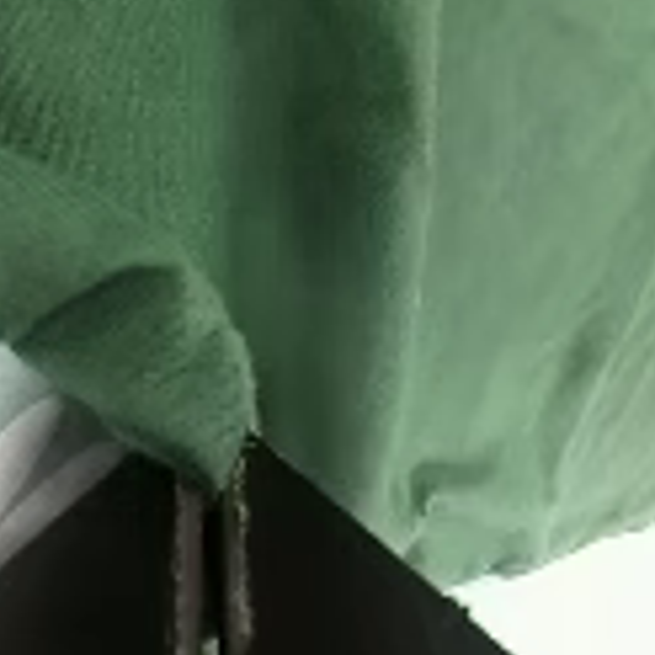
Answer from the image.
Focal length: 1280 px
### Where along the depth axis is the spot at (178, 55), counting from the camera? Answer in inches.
7.2 inches

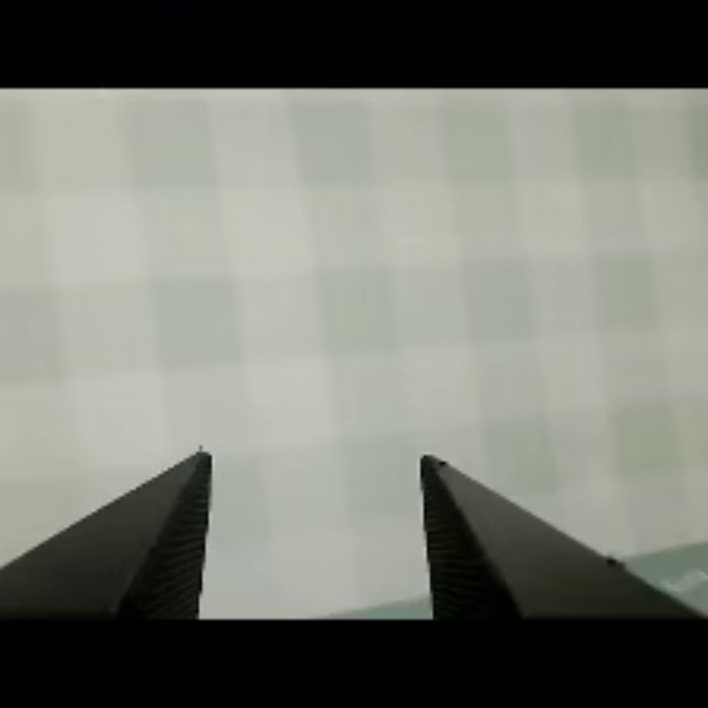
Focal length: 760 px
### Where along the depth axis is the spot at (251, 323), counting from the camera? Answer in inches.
13.9 inches

